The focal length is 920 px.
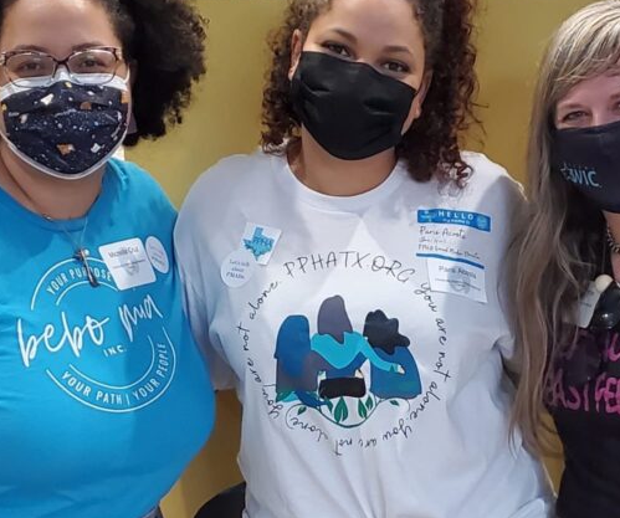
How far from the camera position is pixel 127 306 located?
1256mm

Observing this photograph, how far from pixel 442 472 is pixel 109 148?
66cm

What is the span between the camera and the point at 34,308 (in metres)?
1.15

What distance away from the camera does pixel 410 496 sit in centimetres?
132

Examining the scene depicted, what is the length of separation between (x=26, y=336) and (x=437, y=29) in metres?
0.78

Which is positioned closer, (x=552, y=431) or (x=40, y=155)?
(x=40, y=155)

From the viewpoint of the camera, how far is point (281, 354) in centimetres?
134

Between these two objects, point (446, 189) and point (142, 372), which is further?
point (446, 189)

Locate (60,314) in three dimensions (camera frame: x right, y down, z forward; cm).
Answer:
(-32, 7, 117)

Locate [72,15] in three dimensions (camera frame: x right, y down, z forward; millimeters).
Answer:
(-322, -330, 1226)

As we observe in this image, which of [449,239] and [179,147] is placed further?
[179,147]

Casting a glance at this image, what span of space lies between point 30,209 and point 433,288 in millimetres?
585

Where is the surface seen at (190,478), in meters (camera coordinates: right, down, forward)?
(-0.24, 0.43, 1.80)

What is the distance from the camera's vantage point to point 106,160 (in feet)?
4.24

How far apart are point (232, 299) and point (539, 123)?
20.5 inches

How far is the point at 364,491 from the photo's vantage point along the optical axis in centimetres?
133

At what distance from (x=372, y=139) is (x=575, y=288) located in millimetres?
364

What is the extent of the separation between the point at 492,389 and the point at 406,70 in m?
0.50

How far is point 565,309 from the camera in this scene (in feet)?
4.40

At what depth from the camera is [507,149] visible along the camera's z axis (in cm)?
177

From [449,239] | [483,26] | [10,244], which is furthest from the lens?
[483,26]

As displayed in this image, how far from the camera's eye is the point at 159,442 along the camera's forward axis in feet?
4.01

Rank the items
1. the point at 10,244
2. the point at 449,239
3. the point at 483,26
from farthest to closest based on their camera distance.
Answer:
1. the point at 483,26
2. the point at 449,239
3. the point at 10,244
